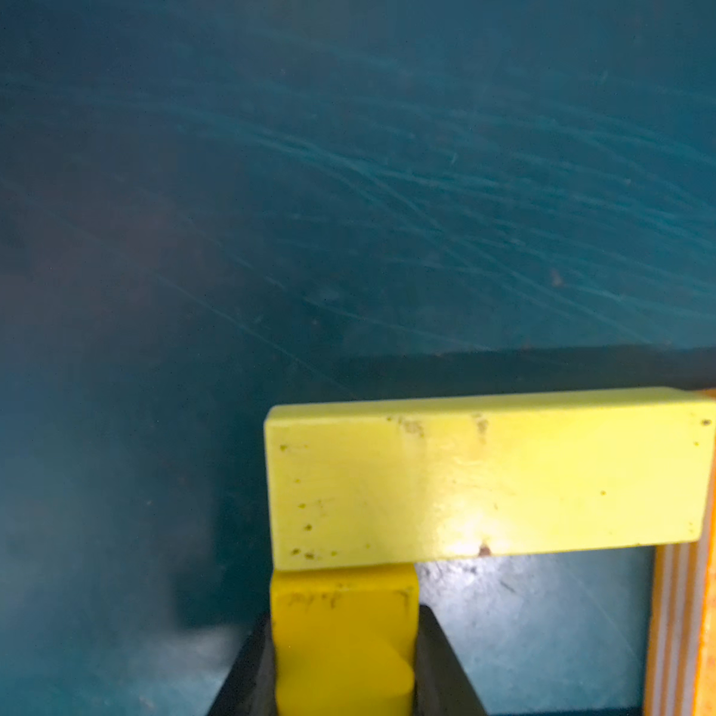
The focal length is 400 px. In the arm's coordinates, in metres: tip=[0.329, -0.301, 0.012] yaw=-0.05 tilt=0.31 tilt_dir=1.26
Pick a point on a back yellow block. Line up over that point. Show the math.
Back yellow block: pixel (489, 481)
Where the gripper would land: (343, 609)
Offset right in the picture ~ 0.027 m
Offset up in the picture ~ 0.034 m
Picture right, in the arm's axes = (cos(yaw), sin(yaw)) = (cos(-0.05), sin(-0.05)) = (0.999, -0.050)
Picture up, in the arm's axes = (-sin(yaw), cos(yaw)) = (0.050, 0.999)
Move = offset right * picture right + offset up * picture up = 0.027 * (0.999, -0.050) + 0.034 * (0.050, 0.999) = (0.029, 0.033) m
Target = tip + move = (0.329, -0.301) + (0.029, 0.033) = (0.358, -0.268) m
Length of the move = sqrt(0.029**2 + 0.033**2) = 0.044 m
Lined up already (within 0.02 m)? 0.044 >= 0.02, so no
